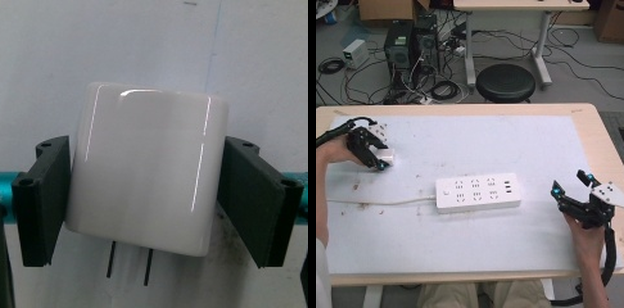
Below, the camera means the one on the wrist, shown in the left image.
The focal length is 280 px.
In camera coordinates, the charger near <145, 168> has a depth of 8.1 centimetres.
The difference in camera distance, the point at <132, 45> minus the point at <269, 230>, is 4.3 centimetres.
Measured from the camera, the point at <214, 282> is 11.1 centimetres away.
Of the point at <8, 176> and the point at <64, 278>, the shallower in depth is the point at <8, 176>.
The scene depth at the point at <76, 150> is 8.4 centimetres.
A string stretched from the point at <76, 150> to the charger near <145, 168> would measure 2.3 centimetres.
